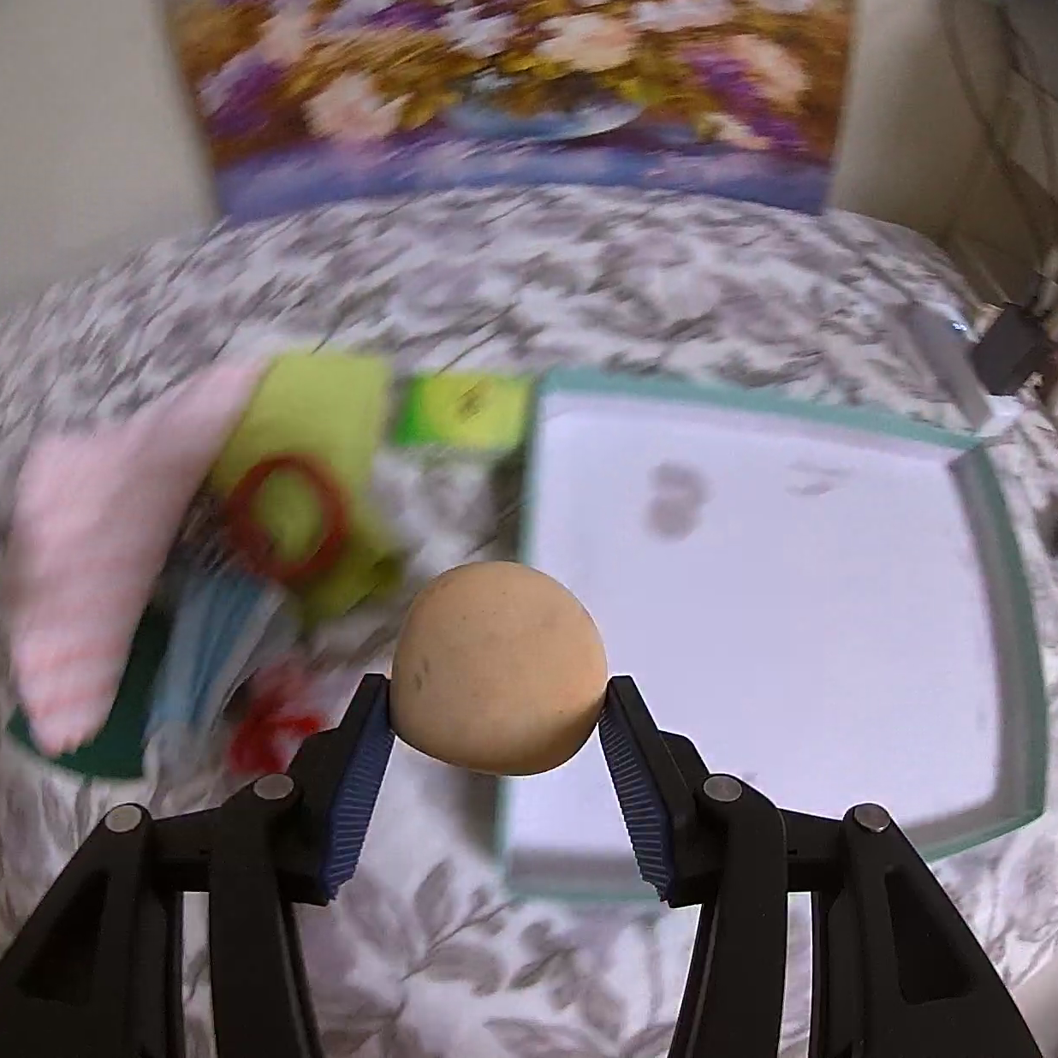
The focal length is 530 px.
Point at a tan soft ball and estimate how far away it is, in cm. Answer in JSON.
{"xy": [498, 669], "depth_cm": 10.3}
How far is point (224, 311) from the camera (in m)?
0.346
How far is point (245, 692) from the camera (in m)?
0.205
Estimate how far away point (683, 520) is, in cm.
24.1
